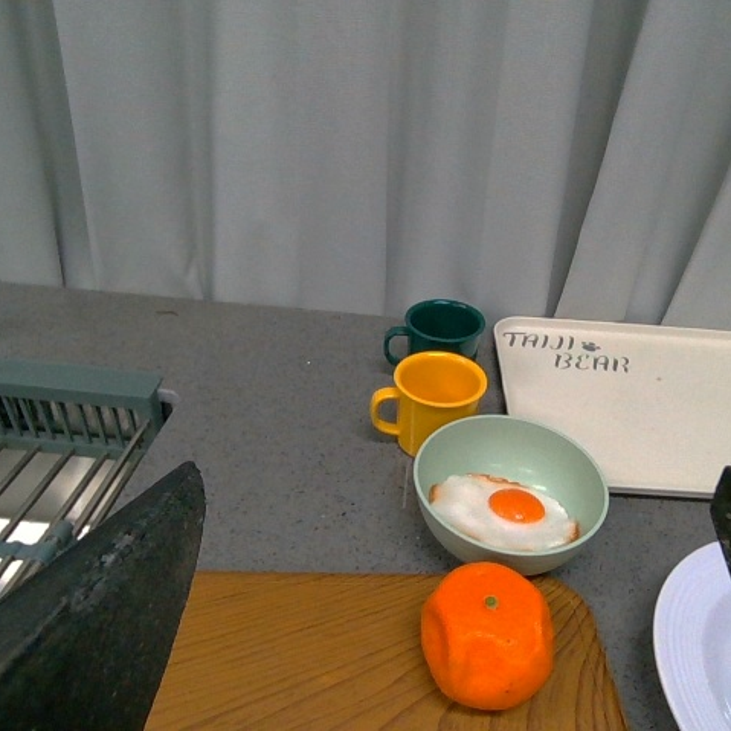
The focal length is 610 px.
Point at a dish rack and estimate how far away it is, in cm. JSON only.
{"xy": [26, 467], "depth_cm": 57.5}
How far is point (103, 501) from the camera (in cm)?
53.8
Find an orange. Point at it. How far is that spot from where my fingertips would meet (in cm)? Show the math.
Where the fingertips would meet: pixel (459, 484), depth: about 10.2 cm
Orange: pixel (487, 632), depth: about 31.2 cm
Ahead = object depth - fingertip depth = 31.2 - 10.2 = 21.0 cm
Right of the fingertips: about 3.6 cm
Down from the fingertips: about 11.5 cm
Total distance = sqrt(ahead^2 + right^2 + down^2) = sqrt(21.0^2 + 3.6^2 + 11.5^2) = 24.2 cm
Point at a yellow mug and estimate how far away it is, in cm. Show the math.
Pixel: (440, 386)
Edge pixels: (397, 436), (463, 356)
Size in pixels = sqrt((463 - 397)^2 + (436 - 356)^2) = 104 px
True size: about 8.9 cm
Depth = focal length * true size / size in pixels = 610 * 8.9 / 104 = 52.2 cm
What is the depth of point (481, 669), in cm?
30.8
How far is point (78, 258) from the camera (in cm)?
74.2
